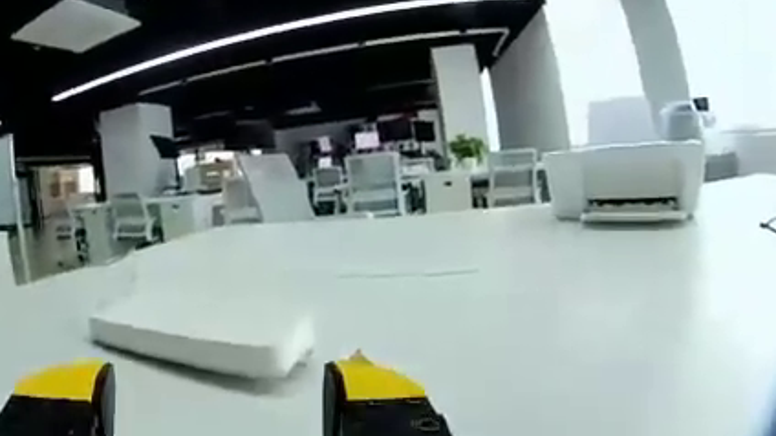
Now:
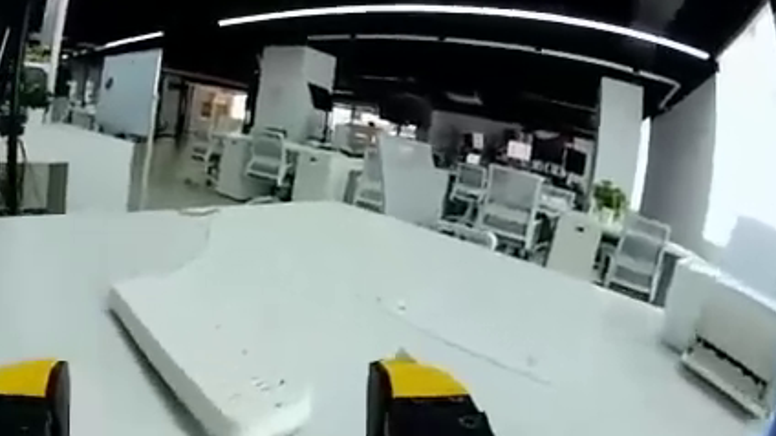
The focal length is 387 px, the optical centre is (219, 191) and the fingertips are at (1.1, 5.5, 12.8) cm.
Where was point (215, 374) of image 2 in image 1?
[228, 329]
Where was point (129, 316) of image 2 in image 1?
[121, 332]
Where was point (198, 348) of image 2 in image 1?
[201, 323]
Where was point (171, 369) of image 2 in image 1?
[188, 346]
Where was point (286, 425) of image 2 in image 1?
[304, 341]
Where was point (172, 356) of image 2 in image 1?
[186, 335]
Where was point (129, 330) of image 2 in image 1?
[124, 348]
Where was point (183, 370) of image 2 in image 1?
[203, 339]
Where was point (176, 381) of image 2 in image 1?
[196, 354]
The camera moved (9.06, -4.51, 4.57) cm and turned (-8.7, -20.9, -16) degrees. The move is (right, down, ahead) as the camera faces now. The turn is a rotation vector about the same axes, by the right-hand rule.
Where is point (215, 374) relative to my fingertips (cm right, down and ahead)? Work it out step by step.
Match in image 1: (228, 329)
Lens distortion: small
Corrected for the turn = (228, 329) rotated by (8.7, 20.9, 16) degrees = (339, 289)
Disparity in x = 339 - 215 = 124 px
Pixels from centre = 339 - 219 = 120 px
Depth = (focal length * move right - pixels from centre * move ahead) / disparity = (387 * 9.06 - 120 * 4.57) / 124 = (3506.22 - 548.4) / 124 = 2957.82 / 124 = 23.9 cm
Right of the camera ≈ -0.3 cm
Down from the camera ≈ 12.3 cm
Offset = (right, down, depth) - fingertips = (-0.3, 12.3, 23.9) - (1.1, 5.5, 12.8) = (-1.4, 6.8, 11.1) cm
Between the fingers? no
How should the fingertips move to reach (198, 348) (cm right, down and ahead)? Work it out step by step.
Match in image 1: (201, 323)
Lens distortion: small
Corrected for the turn = (201, 323) rotated by (8.7, 20.9, 16) degrees = (314, 274)
Disparity in x = 314 - 198 = 116 px
Pixels from centre = 314 - 219 = 95 px
Depth = (focal length * move right - pixels from centre * move ahead) / disparity = (387 * 9.06 - 95 * 4.57) / 116 = (3506.22 - 434.15) / 116 = 3072.07 / 116 = 26.5 cm
Right of the camera ≈ -1.5 cm
Down from the camera ≈ 11.5 cm
Offset = (right, down, depth) - fingertips = (-1.5, 11.5, 26.5) - (1.1, 5.5, 12.8) = (-2.6, 6.0, 13.7) cm
Between the fingers? no
